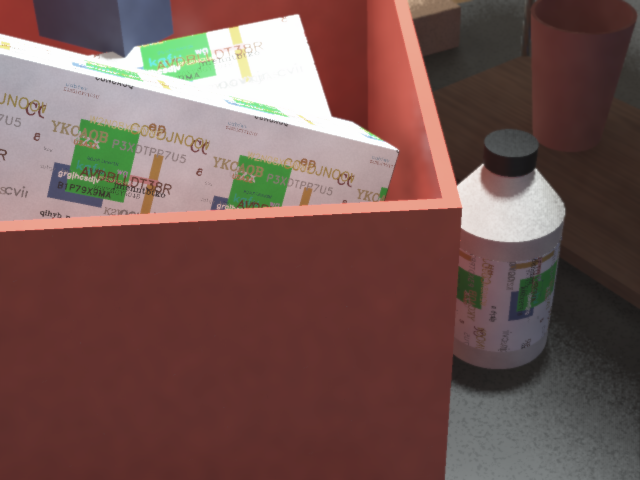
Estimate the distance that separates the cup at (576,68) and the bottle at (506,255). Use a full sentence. The real-world distance between the cup at (576,68) and the bottle at (506,255) is approximately 24.0 cm.
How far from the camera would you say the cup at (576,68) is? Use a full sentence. The estimated depth of the cup at (576,68) from the camera is 71.5 cm.
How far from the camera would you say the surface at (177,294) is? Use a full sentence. The z-distance from the camera to the surface at (177,294) is 37.6 cm.
